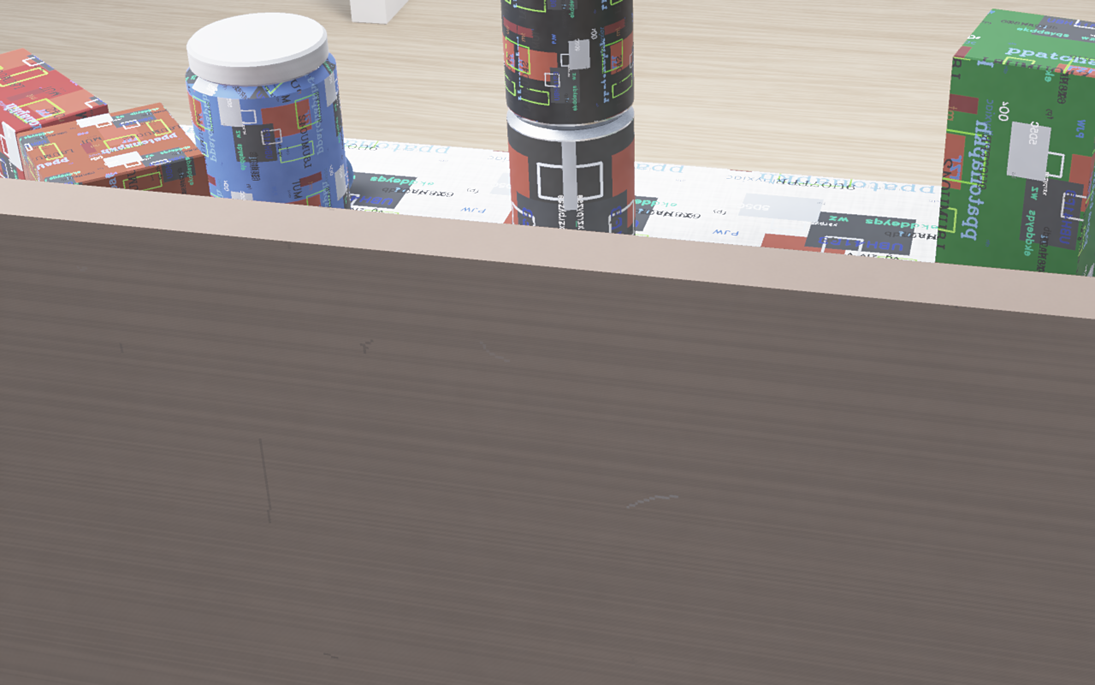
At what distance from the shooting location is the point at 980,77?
0.873m

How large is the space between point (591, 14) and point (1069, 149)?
262 mm

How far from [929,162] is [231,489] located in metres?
2.878

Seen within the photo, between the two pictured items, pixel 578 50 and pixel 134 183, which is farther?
pixel 578 50

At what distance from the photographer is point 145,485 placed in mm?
506

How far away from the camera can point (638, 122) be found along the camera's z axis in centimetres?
344.0

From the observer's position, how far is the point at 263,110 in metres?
0.997

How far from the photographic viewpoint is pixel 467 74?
3680 mm

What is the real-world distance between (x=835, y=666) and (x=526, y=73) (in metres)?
0.563

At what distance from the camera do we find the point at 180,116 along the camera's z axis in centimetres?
354.8

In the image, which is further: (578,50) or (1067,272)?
(578,50)

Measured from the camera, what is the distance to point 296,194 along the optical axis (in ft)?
3.376

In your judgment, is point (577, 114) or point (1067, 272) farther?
point (577, 114)

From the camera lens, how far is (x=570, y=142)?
988 millimetres

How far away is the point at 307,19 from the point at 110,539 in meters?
0.578

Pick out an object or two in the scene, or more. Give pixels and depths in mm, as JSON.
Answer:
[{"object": "box", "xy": [1021, 147], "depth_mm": 881}]

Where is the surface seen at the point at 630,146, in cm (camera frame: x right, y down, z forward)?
(4.8, -11.3, 101.5)

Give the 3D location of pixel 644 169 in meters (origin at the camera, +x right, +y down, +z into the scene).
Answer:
(0.066, -0.118, 1.195)
